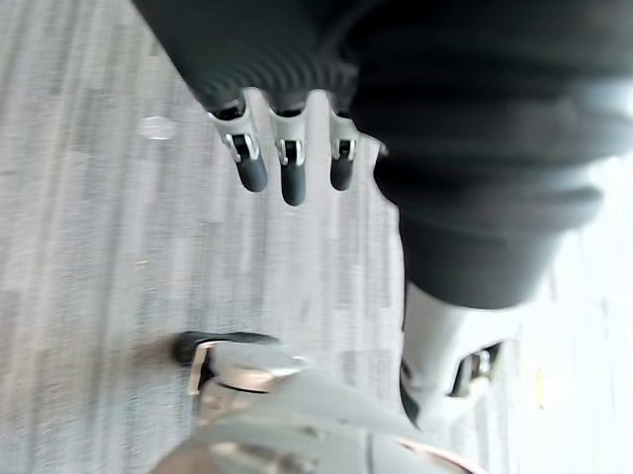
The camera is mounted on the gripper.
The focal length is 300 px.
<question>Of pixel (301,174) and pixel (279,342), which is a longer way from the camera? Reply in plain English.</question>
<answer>Given pixel (301,174) and pixel (279,342), the farther one from the lens is pixel (279,342).</answer>
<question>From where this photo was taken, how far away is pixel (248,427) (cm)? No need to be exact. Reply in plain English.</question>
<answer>Seen from the camera, pixel (248,427) lies at a depth of 15 cm.</answer>
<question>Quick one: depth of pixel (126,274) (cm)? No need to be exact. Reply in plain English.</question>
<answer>From the lens, pixel (126,274) is about 52 cm away.</answer>
